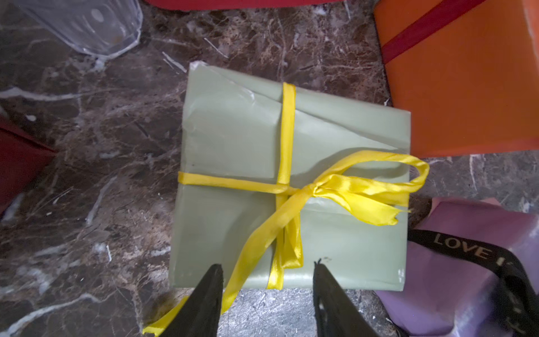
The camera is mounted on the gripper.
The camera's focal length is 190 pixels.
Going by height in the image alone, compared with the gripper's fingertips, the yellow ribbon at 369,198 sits higher.
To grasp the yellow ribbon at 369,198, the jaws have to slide right.
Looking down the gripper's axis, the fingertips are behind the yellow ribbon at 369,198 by 43 mm.
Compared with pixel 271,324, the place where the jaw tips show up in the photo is higher.
